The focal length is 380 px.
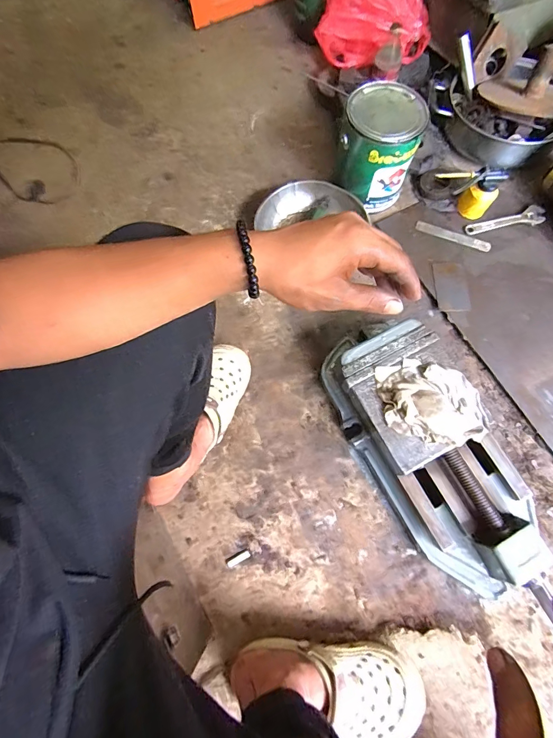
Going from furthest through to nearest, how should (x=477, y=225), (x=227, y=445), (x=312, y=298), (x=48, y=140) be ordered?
(x=48, y=140) > (x=477, y=225) > (x=227, y=445) > (x=312, y=298)

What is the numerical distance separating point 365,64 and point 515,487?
1067 millimetres

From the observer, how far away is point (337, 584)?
0.67 m

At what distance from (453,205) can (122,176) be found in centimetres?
84.9

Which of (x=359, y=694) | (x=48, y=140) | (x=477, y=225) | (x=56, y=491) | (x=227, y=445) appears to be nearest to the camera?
(x=56, y=491)

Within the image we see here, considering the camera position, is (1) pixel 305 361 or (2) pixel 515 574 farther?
(1) pixel 305 361

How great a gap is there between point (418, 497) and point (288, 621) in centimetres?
29.8

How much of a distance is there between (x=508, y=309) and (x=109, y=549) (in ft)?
2.76

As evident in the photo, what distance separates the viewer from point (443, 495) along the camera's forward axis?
0.64 m

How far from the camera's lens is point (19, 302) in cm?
26.7

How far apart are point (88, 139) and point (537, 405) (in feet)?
4.23

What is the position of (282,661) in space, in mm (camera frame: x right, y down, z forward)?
(10, 397, 554)

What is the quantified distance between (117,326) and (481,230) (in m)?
0.87

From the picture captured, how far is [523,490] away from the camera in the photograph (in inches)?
25.20

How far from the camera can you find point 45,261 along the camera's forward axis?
27.8cm

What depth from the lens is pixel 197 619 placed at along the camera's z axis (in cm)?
65.6

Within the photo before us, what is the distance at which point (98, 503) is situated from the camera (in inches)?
13.22

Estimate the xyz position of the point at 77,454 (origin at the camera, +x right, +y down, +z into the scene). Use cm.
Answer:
(-16.7, 7.0, 33.0)

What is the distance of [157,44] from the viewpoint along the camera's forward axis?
1113 mm

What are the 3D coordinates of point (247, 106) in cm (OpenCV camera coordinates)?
(-7.8, -72.0, 97.9)

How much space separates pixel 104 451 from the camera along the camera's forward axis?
1.108 ft

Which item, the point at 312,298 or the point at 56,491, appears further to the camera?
the point at 56,491

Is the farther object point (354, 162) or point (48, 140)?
point (48, 140)
